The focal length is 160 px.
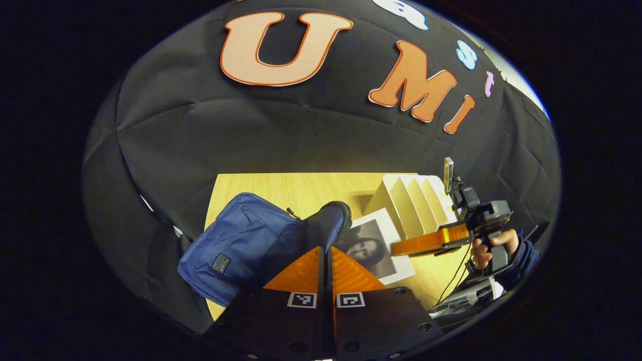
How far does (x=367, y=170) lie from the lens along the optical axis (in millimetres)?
782

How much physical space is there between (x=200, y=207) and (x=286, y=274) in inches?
26.96

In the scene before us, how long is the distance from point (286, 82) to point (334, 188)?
0.493 meters

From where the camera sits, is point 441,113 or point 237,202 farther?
point 441,113

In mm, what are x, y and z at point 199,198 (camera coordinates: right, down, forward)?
(-509, 65, 538)

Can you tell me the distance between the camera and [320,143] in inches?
22.62

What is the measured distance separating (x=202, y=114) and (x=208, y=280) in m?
0.501

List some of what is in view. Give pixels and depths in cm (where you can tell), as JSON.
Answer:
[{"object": "white bookshelf", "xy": [409, 198], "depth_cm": 47.5}, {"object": "blue schoolbag", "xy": [235, 245], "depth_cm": 29.8}, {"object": "wooden table", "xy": [301, 188], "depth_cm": 63.7}, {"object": "portrait-covered book", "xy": [373, 240]}]

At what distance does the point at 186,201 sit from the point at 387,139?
2.941ft

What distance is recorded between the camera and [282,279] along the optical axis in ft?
0.280

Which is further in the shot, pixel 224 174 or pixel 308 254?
pixel 224 174

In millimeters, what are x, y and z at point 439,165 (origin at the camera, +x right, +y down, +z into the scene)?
(829, -150, 889)

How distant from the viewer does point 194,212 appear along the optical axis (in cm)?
53.7

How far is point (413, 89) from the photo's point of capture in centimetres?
39.4

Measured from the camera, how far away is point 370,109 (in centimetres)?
47.2

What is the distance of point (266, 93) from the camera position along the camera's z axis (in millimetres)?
366

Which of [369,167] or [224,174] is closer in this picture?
[224,174]

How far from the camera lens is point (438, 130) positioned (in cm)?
59.8
